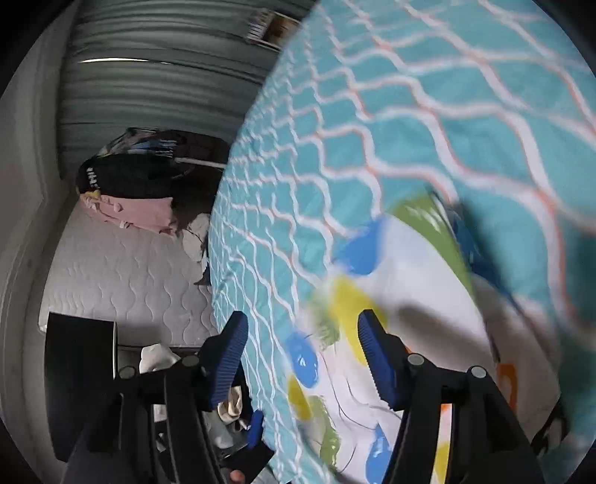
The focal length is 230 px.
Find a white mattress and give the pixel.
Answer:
(123, 276)

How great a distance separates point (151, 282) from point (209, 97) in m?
1.559

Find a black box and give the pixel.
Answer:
(78, 357)

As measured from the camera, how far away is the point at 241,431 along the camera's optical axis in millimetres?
466

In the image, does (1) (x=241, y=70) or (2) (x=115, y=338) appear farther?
(1) (x=241, y=70)

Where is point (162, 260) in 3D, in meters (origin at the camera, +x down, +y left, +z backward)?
(0.043, 1.110, -1.563)

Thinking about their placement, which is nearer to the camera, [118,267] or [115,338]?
[115,338]

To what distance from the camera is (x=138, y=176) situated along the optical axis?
1.285 metres

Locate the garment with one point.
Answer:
[410, 335]

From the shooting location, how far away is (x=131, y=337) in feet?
3.653

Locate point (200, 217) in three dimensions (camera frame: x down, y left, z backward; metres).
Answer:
(-0.301, 0.825, -1.684)

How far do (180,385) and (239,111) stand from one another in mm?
2115

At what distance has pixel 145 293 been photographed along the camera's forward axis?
4.425ft

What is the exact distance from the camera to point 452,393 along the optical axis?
6.2 cm

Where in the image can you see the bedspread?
(410,112)

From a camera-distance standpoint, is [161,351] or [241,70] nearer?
[161,351]

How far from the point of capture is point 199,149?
173.0 centimetres

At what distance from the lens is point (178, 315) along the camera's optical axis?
1410mm

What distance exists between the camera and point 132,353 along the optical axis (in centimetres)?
105.6

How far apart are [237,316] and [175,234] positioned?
1.953 m

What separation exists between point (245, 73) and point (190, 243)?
1.480m
